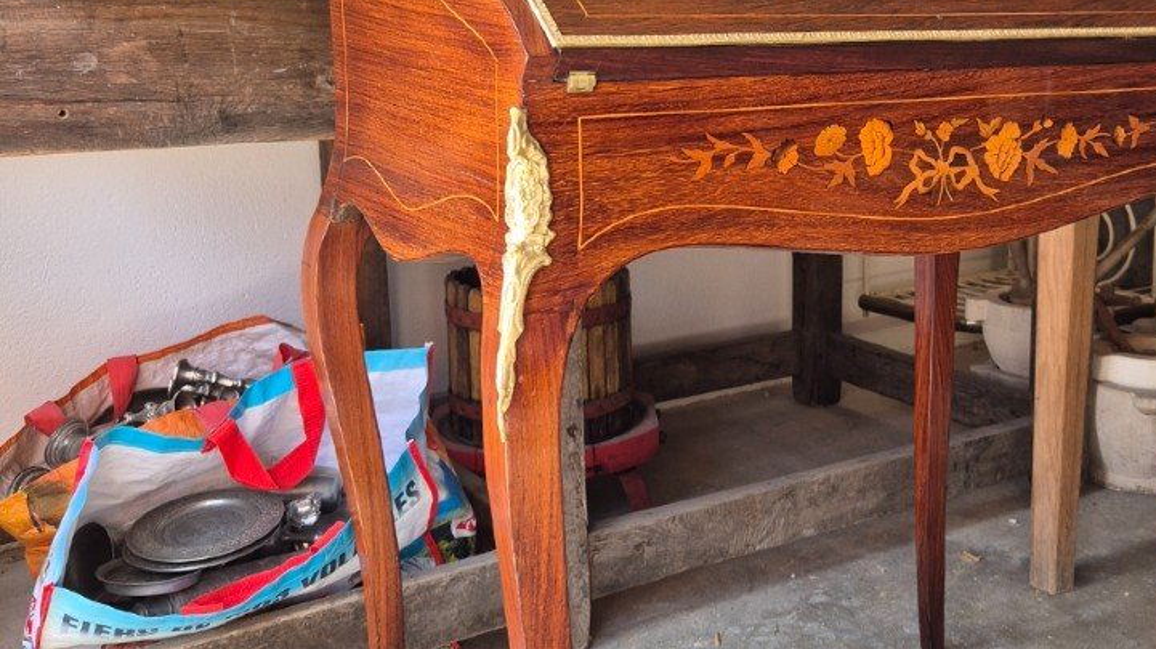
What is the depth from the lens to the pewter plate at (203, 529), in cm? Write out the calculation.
Opposite edges: (121, 547), (285, 513)
Physical size across the view ≈ 24.4 cm
Apparent size = √((285 − 121)² + (547 − 513)²) = 167 px
Focal length ≈ 1270 px
Distance from the camera = focal length × physical size / apparent size = 1270 × 24.4 / 167 = 185.6 cm
